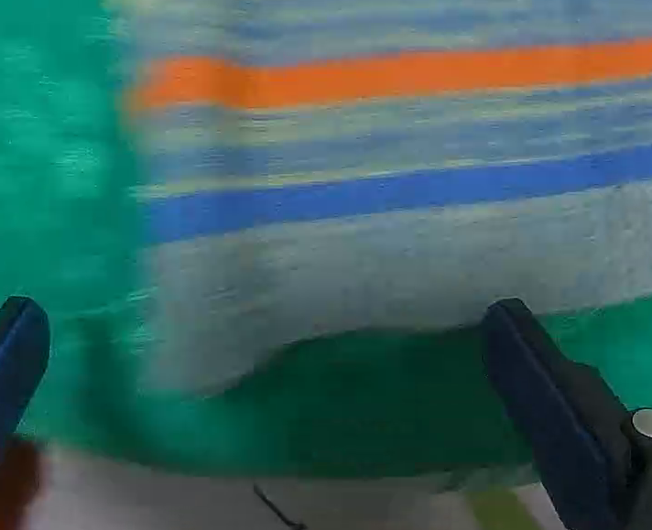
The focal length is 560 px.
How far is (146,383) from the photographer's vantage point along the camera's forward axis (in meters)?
0.105

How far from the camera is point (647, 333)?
104 millimetres

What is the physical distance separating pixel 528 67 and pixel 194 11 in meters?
0.067

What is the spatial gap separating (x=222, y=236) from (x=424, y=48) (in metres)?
0.052

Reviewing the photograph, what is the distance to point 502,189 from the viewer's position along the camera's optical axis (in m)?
0.102

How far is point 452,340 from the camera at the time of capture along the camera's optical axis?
0.346ft

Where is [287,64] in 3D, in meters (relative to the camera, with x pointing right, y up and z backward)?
(-0.007, 0.037, -0.100)

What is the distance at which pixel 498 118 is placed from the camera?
0.101 meters

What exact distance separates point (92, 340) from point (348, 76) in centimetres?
7.1

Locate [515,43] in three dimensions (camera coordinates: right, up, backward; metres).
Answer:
(0.038, 0.042, -0.101)

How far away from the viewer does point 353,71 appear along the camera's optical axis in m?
0.100

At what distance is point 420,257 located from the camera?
103 mm

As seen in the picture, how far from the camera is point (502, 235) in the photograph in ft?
0.337

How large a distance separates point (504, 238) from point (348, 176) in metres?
0.032

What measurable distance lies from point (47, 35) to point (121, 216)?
0.137ft

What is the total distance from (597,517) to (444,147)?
0.069 meters

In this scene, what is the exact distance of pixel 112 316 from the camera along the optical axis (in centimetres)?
10.3

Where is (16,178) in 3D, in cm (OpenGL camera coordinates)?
(-6.1, 1.5, -9.9)
